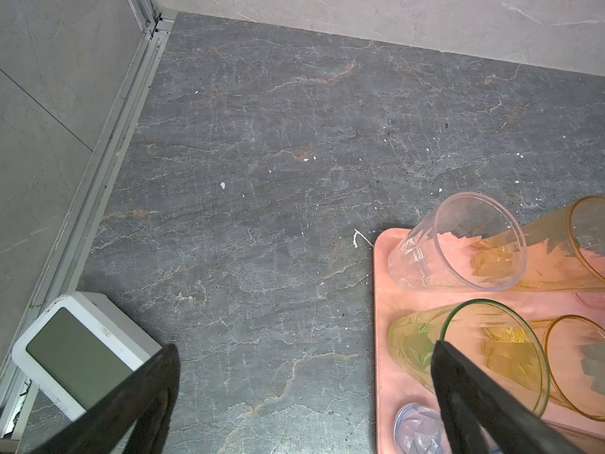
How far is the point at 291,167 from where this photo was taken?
1.269ft

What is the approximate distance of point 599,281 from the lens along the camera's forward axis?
0.225 m

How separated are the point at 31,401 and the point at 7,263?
0.155m

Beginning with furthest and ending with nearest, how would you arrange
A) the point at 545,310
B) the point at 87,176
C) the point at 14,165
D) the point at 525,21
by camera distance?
1. the point at 525,21
2. the point at 87,176
3. the point at 545,310
4. the point at 14,165

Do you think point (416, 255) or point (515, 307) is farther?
point (515, 307)

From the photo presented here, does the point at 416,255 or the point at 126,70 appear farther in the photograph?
the point at 126,70

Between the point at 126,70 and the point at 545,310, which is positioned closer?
the point at 545,310

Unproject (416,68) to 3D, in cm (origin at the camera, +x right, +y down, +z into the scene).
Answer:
(21.6, -28.2, 46.6)

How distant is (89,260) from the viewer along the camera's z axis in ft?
1.078

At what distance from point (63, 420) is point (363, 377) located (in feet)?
1.070

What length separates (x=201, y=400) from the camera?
0.294 meters

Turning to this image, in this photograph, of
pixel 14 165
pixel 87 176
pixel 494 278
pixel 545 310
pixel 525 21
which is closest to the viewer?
pixel 494 278

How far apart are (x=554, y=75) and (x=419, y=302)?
541 mm

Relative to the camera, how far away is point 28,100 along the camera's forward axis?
316 millimetres

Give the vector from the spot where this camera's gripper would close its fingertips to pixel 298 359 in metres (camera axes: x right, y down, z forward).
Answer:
(-0.005, 0.101, 0.215)

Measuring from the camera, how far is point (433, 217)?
22.4cm

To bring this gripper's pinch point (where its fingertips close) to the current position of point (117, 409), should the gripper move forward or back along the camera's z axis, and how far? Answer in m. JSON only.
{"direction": "back", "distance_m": 0.028}

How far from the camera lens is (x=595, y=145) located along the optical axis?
0.445m

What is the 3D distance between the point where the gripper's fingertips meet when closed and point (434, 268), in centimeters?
18.0

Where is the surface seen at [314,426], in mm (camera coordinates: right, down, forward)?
(14, 207, 294)

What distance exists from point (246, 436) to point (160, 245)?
9.21 inches

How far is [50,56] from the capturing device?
1.089 feet

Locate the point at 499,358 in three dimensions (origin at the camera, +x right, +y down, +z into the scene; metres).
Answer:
(0.177, 0.109, 0.230)

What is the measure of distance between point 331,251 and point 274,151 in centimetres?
17.0

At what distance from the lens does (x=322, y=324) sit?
1.066ft

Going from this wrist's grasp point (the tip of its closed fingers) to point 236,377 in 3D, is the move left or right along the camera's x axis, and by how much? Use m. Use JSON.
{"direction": "left", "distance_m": 0.077}

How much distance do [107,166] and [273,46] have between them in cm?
33.5
